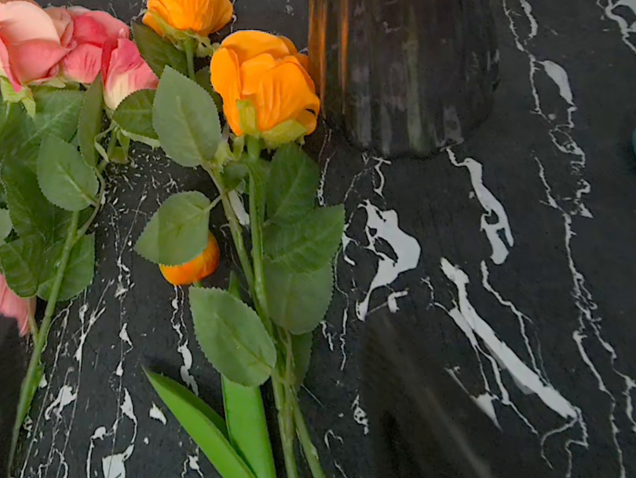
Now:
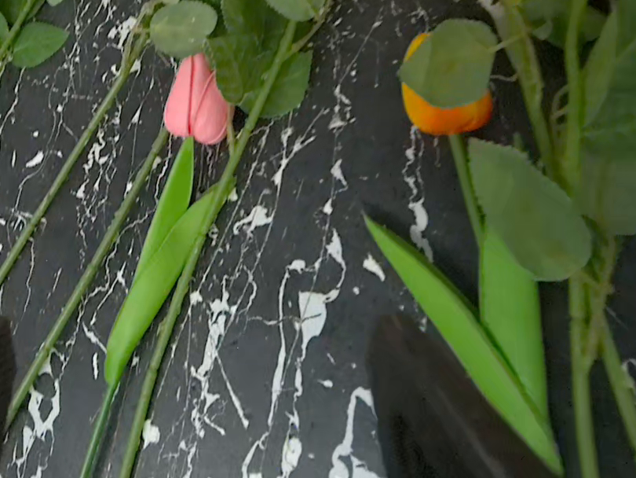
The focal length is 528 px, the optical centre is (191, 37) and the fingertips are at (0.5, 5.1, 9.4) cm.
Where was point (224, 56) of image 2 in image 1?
[11, 259]
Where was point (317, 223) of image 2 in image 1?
[112, 387]
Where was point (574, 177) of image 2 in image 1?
[262, 298]
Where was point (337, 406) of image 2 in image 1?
out of view
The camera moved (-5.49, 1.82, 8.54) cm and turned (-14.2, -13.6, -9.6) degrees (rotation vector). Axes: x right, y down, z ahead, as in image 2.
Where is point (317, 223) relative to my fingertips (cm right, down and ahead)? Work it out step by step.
In image 1: (112, 387)
Lens distortion: small
Without the rotation = (112, 387) rotated by (14.2, 13.6, 9.6) degrees = (200, 213)
Shift in x = 200 - 317 = -117 px
Pixels from centre = 200 - 191 = 9 px
Depth = (focal length * move right - pixels from centre * move ahead) / shift = (528 * (-5.49) - 9 * 8.54) / (-117) = (-2898.72 - 76.86) / (-117) = -2975.58 / (-117) = 25.4 cm
Right of the camera ≈ 6.1 cm
Down from the camera ≈ 8.4 cm
From the fingertips = (right, down, depth) - fingertips = (6.1, 8.4, 25.4) - (0.5, 5.1, 9.4) = (5.6, 3.3, 16.0) cm
If I closed now, would that point be between the fingertips? no
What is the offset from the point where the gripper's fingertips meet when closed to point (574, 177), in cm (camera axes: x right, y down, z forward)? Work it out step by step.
In image 1: (262, 298)
Lens distortion: small
Without the rotation = (262, 298) rotated by (14.2, 13.6, 9.6) degrees = (350, 177)
Shift in x = 350 - 574 = -224 px
Pixels from centre = 350 - 191 = 159 px
Depth = (focal length * move right - pixels from centre * move ahead) / shift = (528 * (-5.49) - 159 * 8.54) / (-224) = (-2898.72 - 1357.86) / (-224) = -4256.58 / (-224) = 19.0 cm
Right of the camera ≈ 13.9 cm
Down from the camera ≈ 4.7 cm
From the fingertips = (right, down, depth) - fingertips = (13.9, 4.7, 19.0) - (0.5, 5.1, 9.4) = (13.4, -0.4, 9.6) cm
If I closed now, would that point be between the fingertips? no
